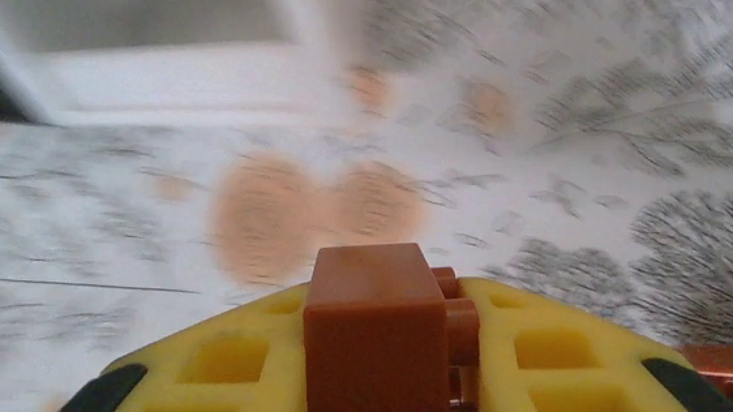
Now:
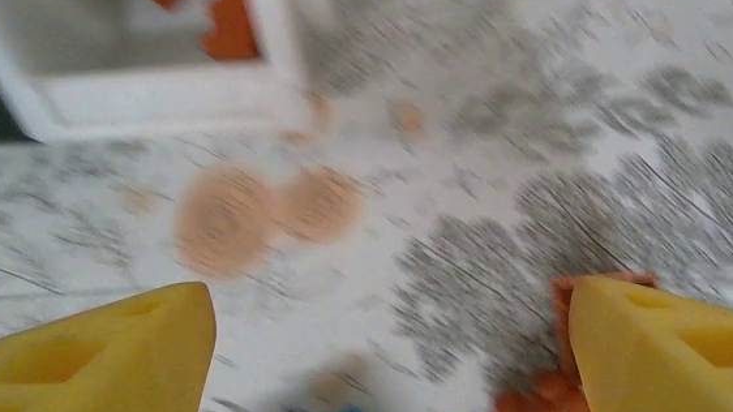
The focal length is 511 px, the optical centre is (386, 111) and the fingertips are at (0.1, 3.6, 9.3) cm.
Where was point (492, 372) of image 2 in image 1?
out of view
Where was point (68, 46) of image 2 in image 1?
[78, 11]
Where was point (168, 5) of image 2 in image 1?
out of view
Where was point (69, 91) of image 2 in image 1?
[82, 72]
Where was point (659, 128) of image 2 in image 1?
out of view
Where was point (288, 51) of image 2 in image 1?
[322, 24]
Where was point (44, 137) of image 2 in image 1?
[62, 122]
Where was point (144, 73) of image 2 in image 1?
[160, 52]
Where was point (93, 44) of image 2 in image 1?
[112, 6]
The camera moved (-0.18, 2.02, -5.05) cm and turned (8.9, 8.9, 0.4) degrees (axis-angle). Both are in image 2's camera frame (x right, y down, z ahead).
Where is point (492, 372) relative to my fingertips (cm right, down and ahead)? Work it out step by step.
In image 1: out of view, so can't triangulate
Depth by eye ≈ 17.9 cm
Right of the camera = (x - centre x) * depth / focal length = (492 - 386) * 17.9 / 511 = 3.7 cm
Down from the camera = (y - centre y) * depth / focal length = (372 - 111) * 17.9 / 511 = 9.1 cm
From the fingertips = (right, down, depth) - fingertips = (3.7, 9.1, 17.9) - (0.1, 3.6, 9.3) = (3.6, 5.5, 8.6) cm
Would closing now pinch that exact spot? no
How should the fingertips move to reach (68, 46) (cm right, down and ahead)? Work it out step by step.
In image 1: (78, 11)
Lens distortion: small
Without the rotation = (78, 11) rotated by (-8.9, -8.9, -0.4) degrees = (-35, 88)
Disparity in x = -35 - 68 = -103 px
Pixels from centre = -35 - 386 = -421 px
Depth = (focal length * move right - pixels from centre * move ahead) / disparity = (511 * (-0.18) - (-421) * (-5.05)) / (-103) = (-91.98 - 2126.05) / (-103) = -2218.03 / (-103) = 21.5 cm
Right of the camera ≈ -13.5 cm
Down from the camera ≈ -2.8 cm
From the fingertips = (right, down, depth) - fingertips = (-13.5, -2.8, 21.5) - (0.1, 3.6, 9.3) = (-13.6, -6.4, 12.2) cm
Would closing now pinch that exact spot? no
